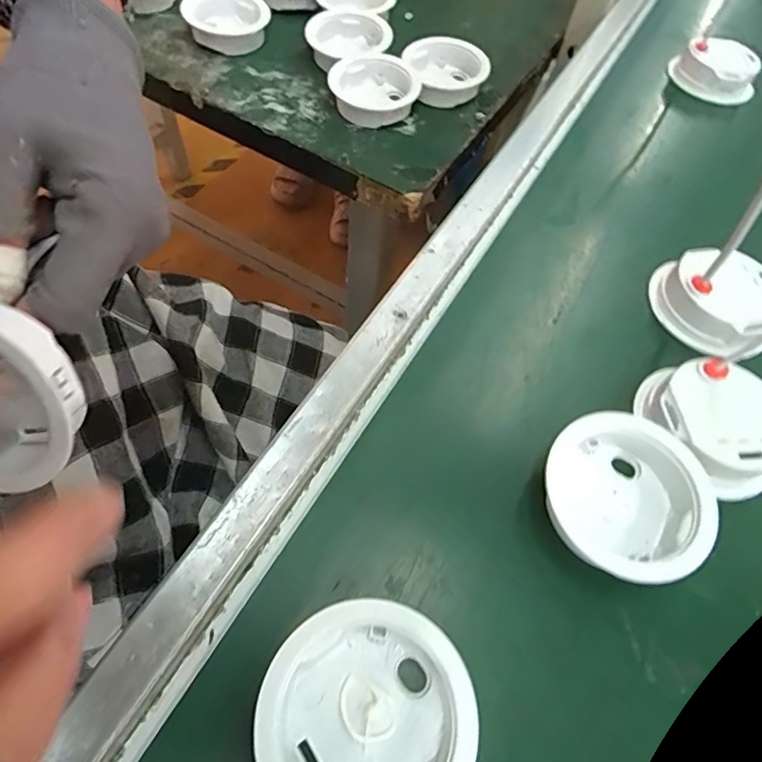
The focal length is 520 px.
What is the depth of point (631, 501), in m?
0.222
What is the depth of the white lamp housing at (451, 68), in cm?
45.3
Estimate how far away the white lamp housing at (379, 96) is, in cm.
42.7
